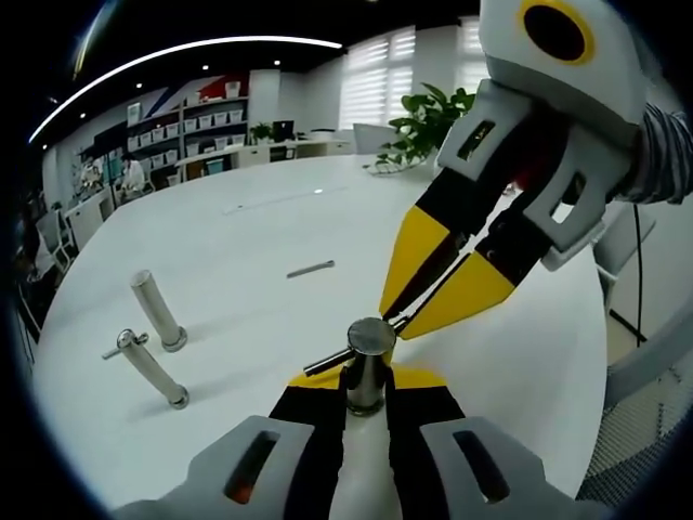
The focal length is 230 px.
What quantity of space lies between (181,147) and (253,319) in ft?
16.98

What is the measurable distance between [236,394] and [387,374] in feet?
0.32

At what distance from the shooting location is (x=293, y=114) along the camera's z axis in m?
4.34

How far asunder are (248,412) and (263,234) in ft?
0.80

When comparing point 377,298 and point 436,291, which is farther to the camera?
point 377,298

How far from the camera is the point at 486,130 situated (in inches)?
3.07

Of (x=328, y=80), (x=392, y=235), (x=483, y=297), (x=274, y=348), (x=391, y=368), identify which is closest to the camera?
(x=483, y=297)

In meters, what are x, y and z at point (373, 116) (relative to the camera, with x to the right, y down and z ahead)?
(0.191, -2.393, 3.130)

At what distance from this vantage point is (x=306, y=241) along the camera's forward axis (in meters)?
0.29

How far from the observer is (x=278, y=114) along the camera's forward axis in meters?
4.13

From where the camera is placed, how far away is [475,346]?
159 mm

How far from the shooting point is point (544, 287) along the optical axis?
0.23 metres

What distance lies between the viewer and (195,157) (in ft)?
7.70

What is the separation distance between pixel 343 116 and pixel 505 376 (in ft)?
14.84

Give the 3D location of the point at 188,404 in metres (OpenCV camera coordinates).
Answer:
(-0.113, 0.091, 0.097)

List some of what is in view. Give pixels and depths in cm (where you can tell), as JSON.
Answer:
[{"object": "table", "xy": [249, 233], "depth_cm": 30.2}, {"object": "upright metal pin", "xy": [368, 352], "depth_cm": 8.4}, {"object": "fitted pin", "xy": [152, 368]}, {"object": "cotter pin", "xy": [326, 363], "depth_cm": 8.0}, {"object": "bare pin", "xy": [158, 313]}]

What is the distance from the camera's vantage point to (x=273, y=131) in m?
2.73

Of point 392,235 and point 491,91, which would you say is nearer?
point 491,91
